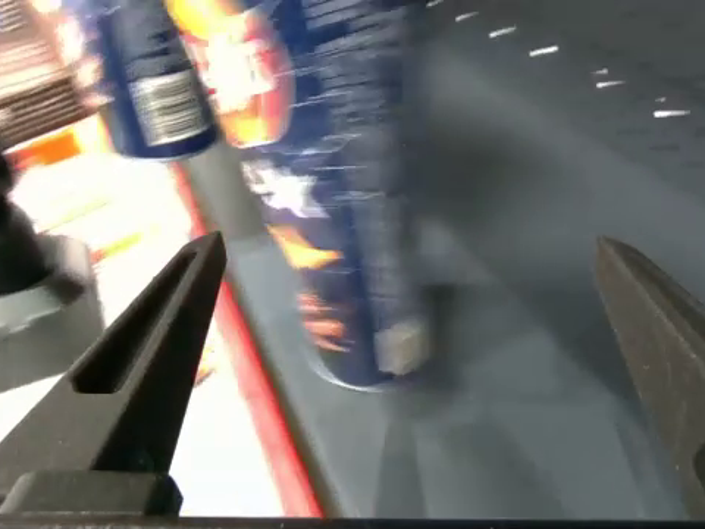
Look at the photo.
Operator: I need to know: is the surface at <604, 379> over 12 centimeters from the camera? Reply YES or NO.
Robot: YES.
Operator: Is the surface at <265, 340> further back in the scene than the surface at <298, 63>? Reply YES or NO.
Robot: YES.
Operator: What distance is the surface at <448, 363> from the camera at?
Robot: Approximately 25.4 centimeters.
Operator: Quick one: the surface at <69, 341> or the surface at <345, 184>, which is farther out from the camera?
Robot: The surface at <69, 341>.
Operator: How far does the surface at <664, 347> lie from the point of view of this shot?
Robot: Approximately 9.1 centimeters.
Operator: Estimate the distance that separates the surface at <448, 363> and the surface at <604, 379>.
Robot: Approximately 7.8 centimeters.
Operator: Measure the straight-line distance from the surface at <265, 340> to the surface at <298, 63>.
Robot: Approximately 18.1 centimeters.
